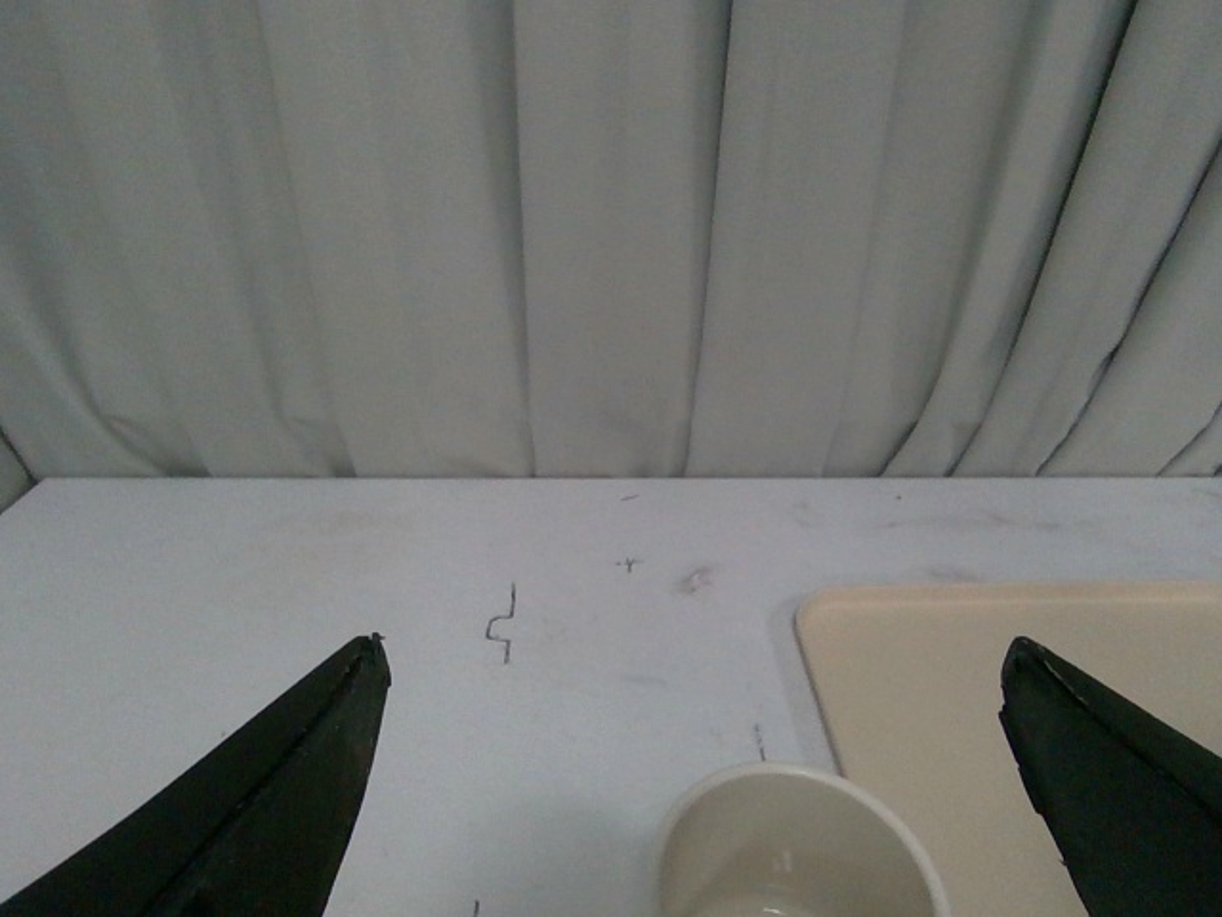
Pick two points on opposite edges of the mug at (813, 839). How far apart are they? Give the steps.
Physical span ≈ 8.7 cm
Opposite edges: (663, 839), (915, 839)
Span in pixels = 915 - 663 = 252 px
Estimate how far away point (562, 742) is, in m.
0.396
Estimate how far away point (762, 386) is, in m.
0.547
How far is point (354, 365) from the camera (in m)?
0.535
